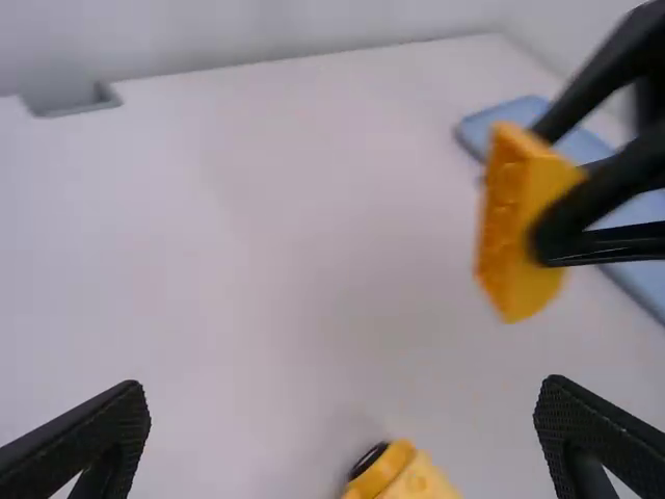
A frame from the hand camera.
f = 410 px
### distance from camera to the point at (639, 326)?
Approximately 15.4 inches.

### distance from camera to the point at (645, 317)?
Approximately 16.0 inches.

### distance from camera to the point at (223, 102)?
Approximately 14.9 inches.

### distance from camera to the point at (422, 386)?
Approximately 10.7 inches.

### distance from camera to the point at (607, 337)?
Approximately 14.5 inches.

